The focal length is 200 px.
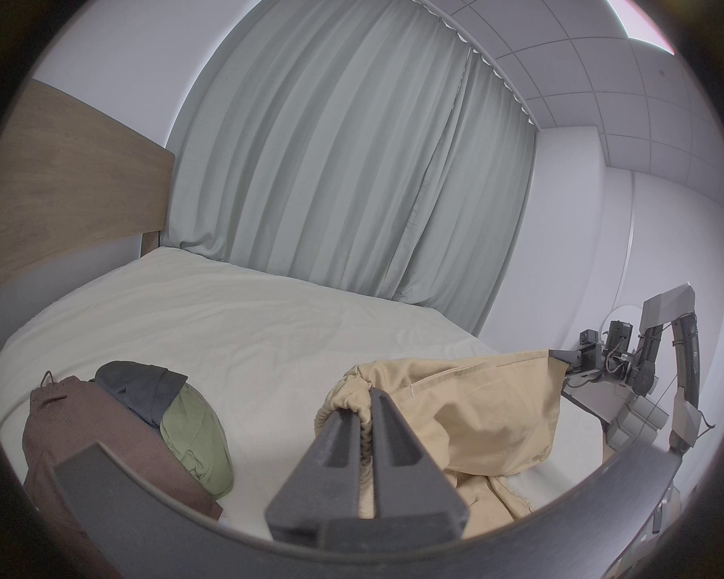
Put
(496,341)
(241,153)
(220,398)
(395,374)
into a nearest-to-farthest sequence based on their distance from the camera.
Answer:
(395,374) → (220,398) → (241,153) → (496,341)

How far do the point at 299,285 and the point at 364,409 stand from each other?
1.01m

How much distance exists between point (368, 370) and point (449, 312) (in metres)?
1.81

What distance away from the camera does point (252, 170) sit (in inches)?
32.34

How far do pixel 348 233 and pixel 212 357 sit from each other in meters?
0.98

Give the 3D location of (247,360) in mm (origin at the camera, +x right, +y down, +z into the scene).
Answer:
(-249, 153, 374)

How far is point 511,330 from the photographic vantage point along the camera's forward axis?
167.0 centimetres

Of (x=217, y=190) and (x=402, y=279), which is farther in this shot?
(x=402, y=279)

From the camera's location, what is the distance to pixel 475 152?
4.037 feet

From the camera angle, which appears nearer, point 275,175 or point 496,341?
point 275,175

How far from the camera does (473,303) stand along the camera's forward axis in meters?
1.79

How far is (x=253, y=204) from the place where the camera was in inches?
35.13

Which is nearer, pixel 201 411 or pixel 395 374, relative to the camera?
pixel 395 374

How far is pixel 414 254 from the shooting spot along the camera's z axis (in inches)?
56.29

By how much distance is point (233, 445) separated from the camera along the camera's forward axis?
0.657 feet

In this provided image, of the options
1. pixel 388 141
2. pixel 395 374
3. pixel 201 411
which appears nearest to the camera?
pixel 395 374

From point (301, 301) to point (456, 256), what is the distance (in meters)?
1.28

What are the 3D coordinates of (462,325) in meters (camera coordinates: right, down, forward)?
(1.029, 0.360, 1.844)

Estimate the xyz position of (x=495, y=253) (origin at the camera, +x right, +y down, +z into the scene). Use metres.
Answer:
(1.318, -0.354, 1.681)

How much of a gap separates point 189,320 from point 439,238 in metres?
1.50

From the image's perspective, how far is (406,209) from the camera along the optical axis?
123.9 cm

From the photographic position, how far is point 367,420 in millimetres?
67

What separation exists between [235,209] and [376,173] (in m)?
0.82
